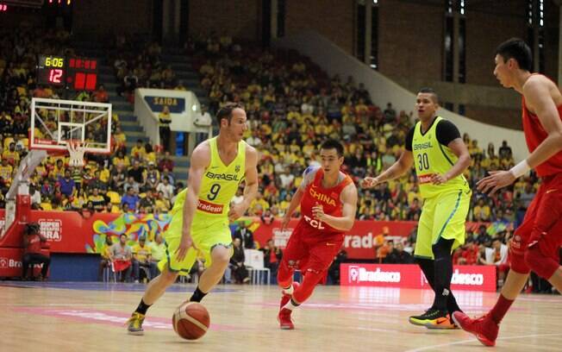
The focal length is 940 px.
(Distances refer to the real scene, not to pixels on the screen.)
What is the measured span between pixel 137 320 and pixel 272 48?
30.7 m

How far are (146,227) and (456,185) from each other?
49.3 ft

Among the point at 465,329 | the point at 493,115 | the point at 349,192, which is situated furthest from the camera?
the point at 493,115

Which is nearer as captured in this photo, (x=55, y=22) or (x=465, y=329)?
(x=465, y=329)

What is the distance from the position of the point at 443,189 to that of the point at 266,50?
2824cm

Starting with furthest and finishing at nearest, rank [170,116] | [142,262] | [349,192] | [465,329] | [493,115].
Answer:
[493,115]
[170,116]
[142,262]
[349,192]
[465,329]

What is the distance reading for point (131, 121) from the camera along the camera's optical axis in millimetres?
30172

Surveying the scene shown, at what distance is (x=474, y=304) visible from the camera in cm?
1512

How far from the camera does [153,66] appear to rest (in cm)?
3256

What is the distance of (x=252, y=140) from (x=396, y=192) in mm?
4733

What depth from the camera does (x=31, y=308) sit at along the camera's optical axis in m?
11.1

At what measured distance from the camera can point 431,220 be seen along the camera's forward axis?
31.6 ft

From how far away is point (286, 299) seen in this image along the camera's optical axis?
30.7ft

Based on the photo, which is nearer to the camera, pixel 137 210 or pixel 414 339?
pixel 414 339

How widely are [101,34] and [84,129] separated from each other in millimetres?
13859

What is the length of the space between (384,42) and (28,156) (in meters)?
22.8

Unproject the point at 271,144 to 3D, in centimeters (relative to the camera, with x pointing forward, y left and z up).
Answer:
(3009, 29, 101)

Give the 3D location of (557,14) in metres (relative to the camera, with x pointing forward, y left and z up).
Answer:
(42.62, -12.54, 7.34)

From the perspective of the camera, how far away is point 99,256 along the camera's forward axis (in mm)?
23531

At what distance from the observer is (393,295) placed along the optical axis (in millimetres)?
18250

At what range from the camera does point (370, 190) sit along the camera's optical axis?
2903cm

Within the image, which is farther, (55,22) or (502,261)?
(55,22)

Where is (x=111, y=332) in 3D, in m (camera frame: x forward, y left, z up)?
(8.13, 1.47, -1.36)
